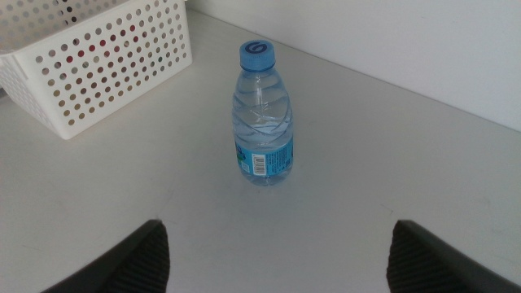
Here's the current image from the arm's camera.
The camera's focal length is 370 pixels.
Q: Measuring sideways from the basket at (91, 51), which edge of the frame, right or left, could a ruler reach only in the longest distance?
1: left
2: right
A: 2
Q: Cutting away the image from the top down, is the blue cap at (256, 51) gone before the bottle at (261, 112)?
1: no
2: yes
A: 2
